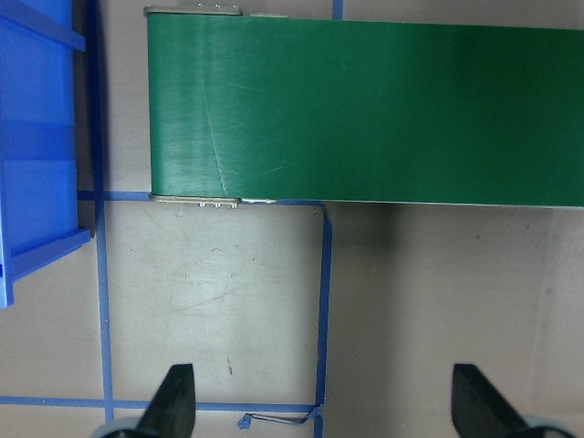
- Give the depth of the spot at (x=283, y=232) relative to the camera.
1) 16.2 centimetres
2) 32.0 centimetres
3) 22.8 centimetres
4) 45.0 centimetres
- 4) 45.0 centimetres
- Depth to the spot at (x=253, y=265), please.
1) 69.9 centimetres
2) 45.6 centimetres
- 2) 45.6 centimetres
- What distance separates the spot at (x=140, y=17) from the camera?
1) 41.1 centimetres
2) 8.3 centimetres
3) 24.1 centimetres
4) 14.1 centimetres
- 1) 41.1 centimetres
